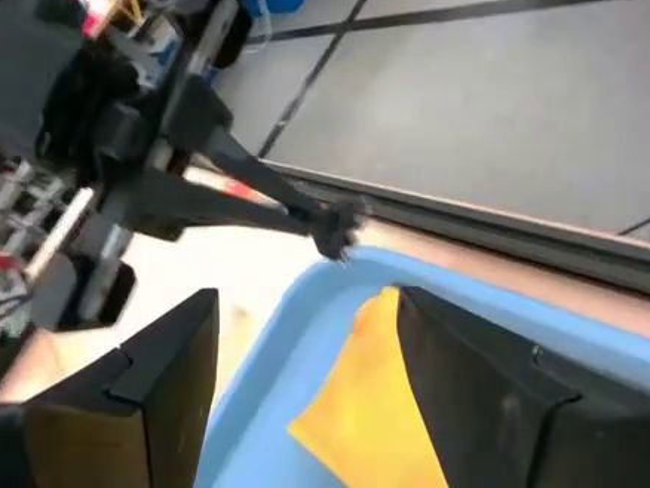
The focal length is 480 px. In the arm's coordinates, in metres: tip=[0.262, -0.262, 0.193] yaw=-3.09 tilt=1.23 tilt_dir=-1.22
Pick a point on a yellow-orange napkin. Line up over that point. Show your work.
Yellow-orange napkin: pixel (358, 427)
Where the gripper would land: (543, 478)
Gap right in the image: about -0.087 m
Gap up in the image: about 0.043 m
Image right, in the arm's axes = (cos(yaw), sin(yaw)) = (cos(-3.09), sin(-3.09)) = (-0.999, -0.052)
Image up, in the arm's axes = (-sin(yaw), cos(yaw)) = (0.052, -0.999)
Move = gap right * image right + gap up * image up = -0.087 * (-0.999, -0.052) + 0.043 * (0.052, -0.999) = (0.089, -0.038) m
Target = tip + move = (0.262, -0.262) + (0.089, -0.038) = (0.351, -0.300) m
Length of the move = sqrt(0.089^2 + (-0.038)^2) = 0.097 m
Already lined up (within 0.02 m)? 0.097 >= 0.02, so no
